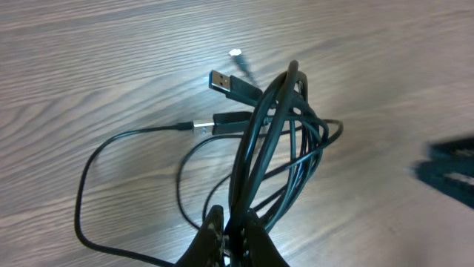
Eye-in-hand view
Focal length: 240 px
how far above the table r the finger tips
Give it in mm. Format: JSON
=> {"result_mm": 247}
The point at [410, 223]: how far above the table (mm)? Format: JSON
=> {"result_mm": 0}
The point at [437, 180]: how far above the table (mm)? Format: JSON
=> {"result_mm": 192}
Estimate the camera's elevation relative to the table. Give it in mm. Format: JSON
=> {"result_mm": 339}
